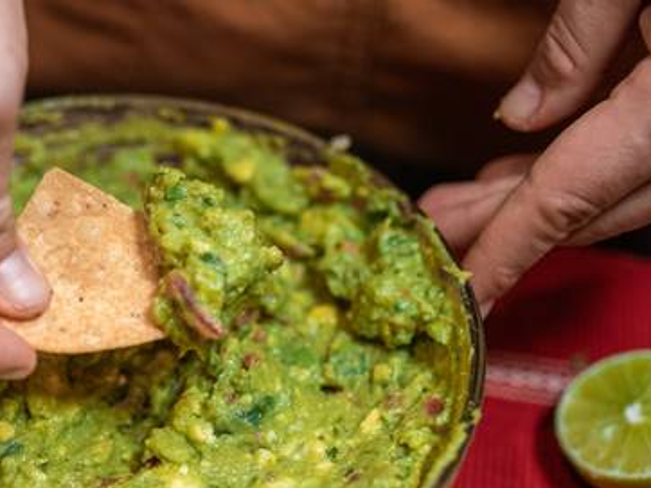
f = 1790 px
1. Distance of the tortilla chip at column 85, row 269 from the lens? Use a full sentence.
Along the camera's viewing axis, the tortilla chip at column 85, row 269 is 49.9 centimeters out.
